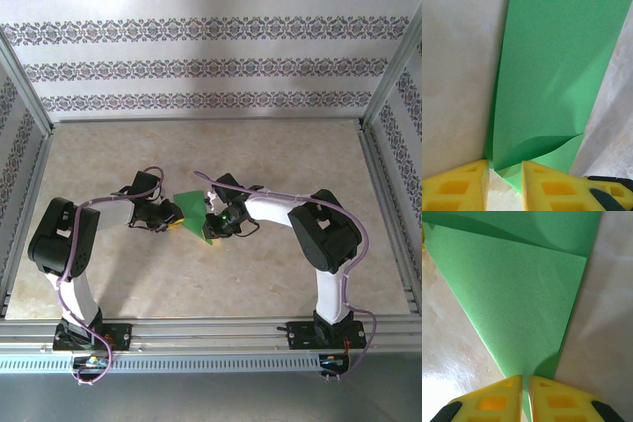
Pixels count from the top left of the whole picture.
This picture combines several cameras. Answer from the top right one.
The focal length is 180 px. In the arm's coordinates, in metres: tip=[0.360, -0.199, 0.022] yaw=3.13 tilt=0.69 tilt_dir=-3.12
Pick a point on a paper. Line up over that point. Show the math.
Paper: at (553, 73)
Spot straight below the gripper: (500, 164)
Error right in the image ≈ 0.037 m
Error up in the image ≈ 0.043 m
Image right, in the arm's axes = (cos(yaw), sin(yaw)) = (cos(3.13), sin(3.13)) = (-1.000, 0.012)
Image up, in the arm's axes = (-sin(yaw), cos(yaw)) = (-0.012, -1.000)
Move = error right * image right + error up * image up = 0.037 * (-1.000, 0.012) + 0.043 * (-0.012, -1.000) = (-0.038, -0.043) m
New position = tip + move = (0.360, -0.199) + (-0.038, -0.043) = (0.322, -0.242) m
Length of the move = sqrt((-0.038)^2 + (-0.043)^2) = 0.057 m
Lined up already (within 0.02 m)? 0.057 >= 0.02, so no
